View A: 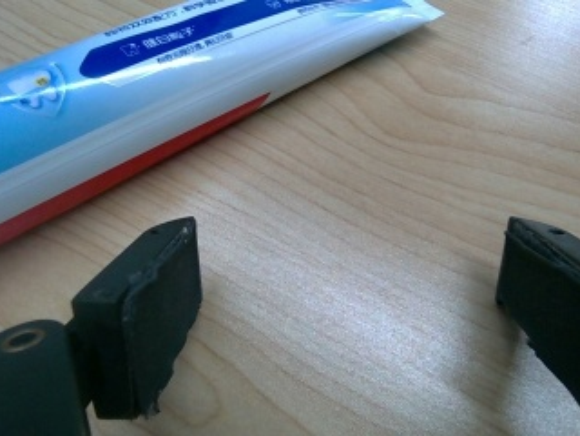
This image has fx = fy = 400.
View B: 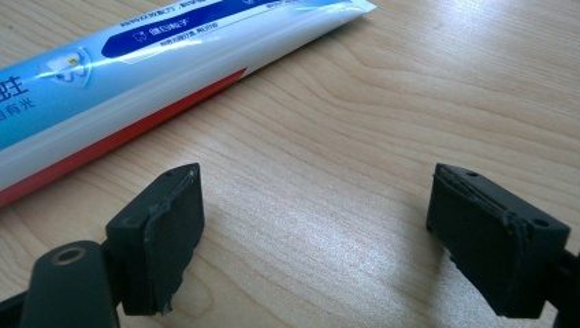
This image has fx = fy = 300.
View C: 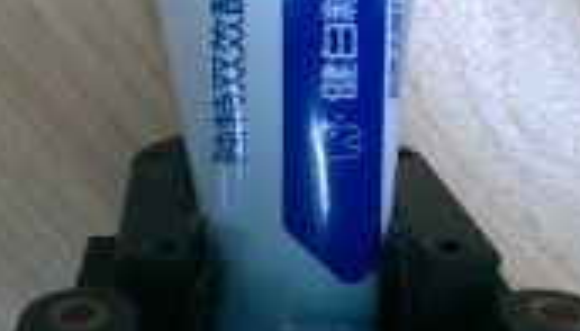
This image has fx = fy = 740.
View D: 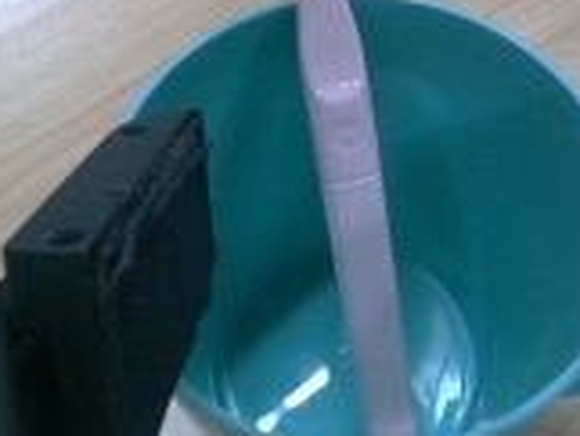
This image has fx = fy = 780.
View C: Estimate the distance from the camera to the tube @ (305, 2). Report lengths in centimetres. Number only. 7.2
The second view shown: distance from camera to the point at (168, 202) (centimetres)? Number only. 6.8
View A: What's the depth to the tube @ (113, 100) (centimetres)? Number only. 10.5
